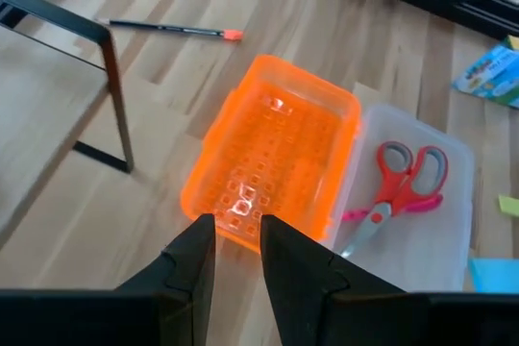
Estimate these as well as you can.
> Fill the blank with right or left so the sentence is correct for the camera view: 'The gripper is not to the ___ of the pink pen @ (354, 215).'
right
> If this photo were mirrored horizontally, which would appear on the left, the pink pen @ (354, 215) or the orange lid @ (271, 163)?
the pink pen
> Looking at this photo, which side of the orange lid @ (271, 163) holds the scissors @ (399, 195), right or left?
right
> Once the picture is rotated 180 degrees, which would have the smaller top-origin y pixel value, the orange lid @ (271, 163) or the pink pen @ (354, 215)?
the pink pen
